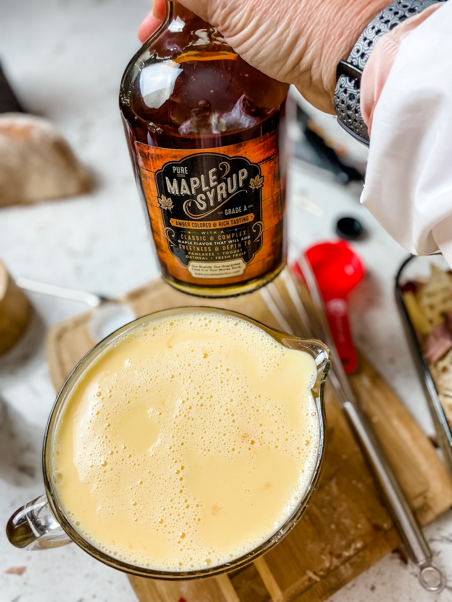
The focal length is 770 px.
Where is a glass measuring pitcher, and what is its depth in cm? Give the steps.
Position in the image: (50, 505)
Edge pixels: (14, 543), (322, 344)
Span in pixels = sqrt((322 - 14)^2 + (543 - 344)^2) = 367 px
Physical span ≈ 19.5 cm
Depth = focal length * physical span / span in pixels = 770 * 19.5 / 367 = 40.9 cm
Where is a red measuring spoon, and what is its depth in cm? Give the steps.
Position in the image: (336, 290)
Edge pixels: (330, 242), (348, 371)
Span in pixels = sqrt((348 - 330)^2 + (371 - 242)^2) = 130 px
Physical span ≈ 9.9 cm
Depth = focal length * physical span / span in pixels = 770 * 9.9 / 130 = 58.6 cm
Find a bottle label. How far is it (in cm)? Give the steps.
Position in the image: (214, 209)
Edge pixels: (139, 142), (264, 274)
Span in pixels = sqrt((264 - 139)^2 + (274 - 142)^2) = 182 px
Physical span ≈ 10.1 cm
Depth = focal length * physical span / span in pixels = 770 * 10.1 / 182 = 42.7 cm
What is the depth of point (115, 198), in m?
0.680
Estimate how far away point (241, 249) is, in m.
0.442
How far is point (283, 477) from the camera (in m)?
0.407
